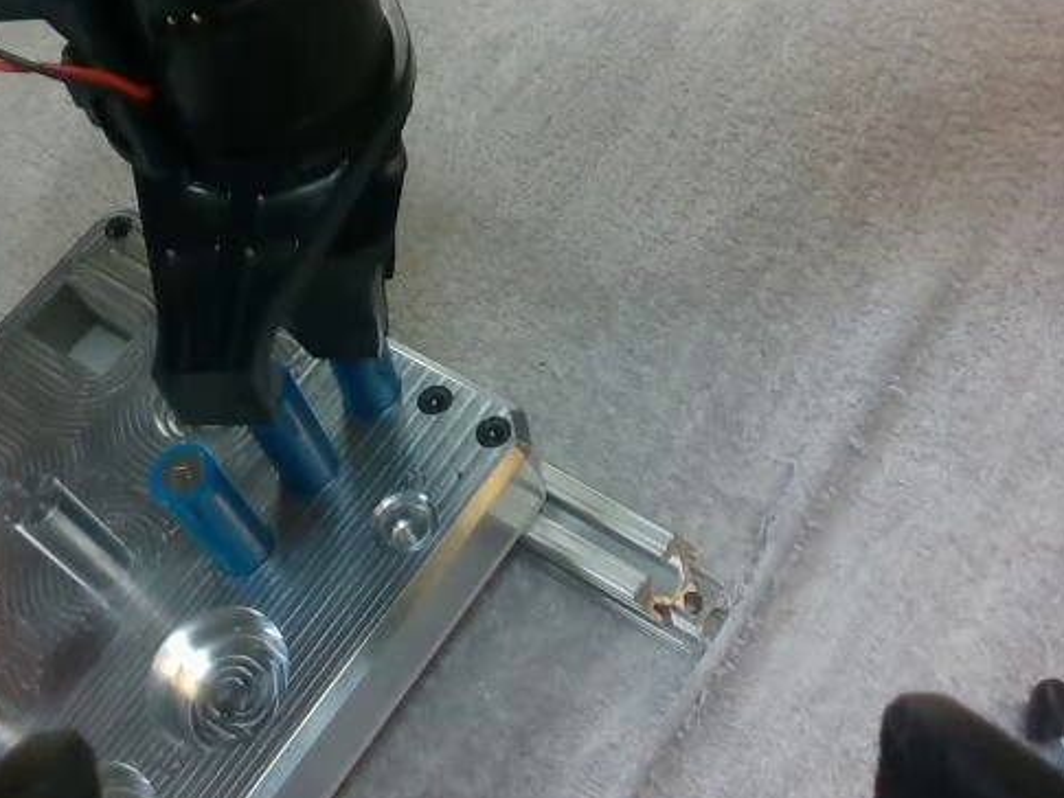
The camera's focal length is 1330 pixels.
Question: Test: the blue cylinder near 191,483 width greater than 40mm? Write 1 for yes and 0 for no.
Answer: 0

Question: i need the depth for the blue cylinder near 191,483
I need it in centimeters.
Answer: Approx. 35cm

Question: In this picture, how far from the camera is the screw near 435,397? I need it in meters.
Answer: Approx. 0.40m

